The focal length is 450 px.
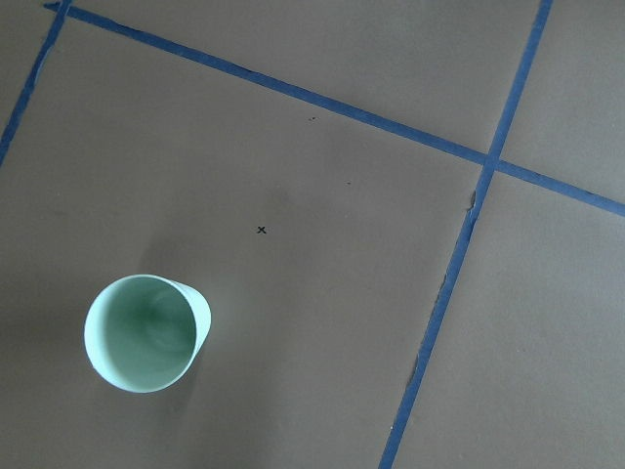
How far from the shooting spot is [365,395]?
1.233 ft

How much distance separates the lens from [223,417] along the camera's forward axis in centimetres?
37.4

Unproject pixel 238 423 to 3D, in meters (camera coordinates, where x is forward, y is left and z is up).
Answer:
(0.374, 0.062, -0.158)

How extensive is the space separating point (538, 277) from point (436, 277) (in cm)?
8.7

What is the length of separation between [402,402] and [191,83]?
0.33 m

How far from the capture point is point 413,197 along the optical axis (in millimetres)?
387

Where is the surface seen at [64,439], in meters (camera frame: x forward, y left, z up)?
(0.372, 0.206, -0.171)

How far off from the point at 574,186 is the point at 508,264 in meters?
0.09

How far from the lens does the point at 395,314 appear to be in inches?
14.98

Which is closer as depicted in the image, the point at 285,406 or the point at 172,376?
the point at 172,376

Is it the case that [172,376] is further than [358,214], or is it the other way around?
[358,214]

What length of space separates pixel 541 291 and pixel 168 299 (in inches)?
12.36

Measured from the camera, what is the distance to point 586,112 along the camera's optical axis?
0.39 m

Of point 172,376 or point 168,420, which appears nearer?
point 172,376

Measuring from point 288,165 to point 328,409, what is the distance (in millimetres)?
208

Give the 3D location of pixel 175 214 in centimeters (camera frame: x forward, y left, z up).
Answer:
(38.5, 11.8, 1.6)

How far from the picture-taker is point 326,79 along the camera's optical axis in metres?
0.39

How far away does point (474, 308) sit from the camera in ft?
1.25

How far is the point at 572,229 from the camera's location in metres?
0.39

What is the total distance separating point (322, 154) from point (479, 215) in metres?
0.14

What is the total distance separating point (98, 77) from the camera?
39.3 centimetres
